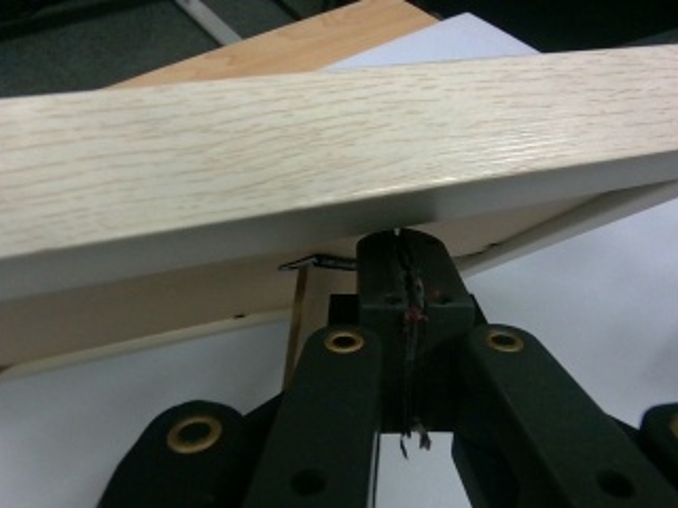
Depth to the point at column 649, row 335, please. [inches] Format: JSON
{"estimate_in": 10.3}
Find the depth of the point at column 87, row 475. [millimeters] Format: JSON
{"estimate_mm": 201}
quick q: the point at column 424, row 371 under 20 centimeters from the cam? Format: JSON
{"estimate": true}
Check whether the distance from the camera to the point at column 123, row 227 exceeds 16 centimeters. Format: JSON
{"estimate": false}
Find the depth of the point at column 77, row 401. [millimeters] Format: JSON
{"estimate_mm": 219}
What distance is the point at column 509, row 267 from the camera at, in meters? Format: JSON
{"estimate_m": 0.283}
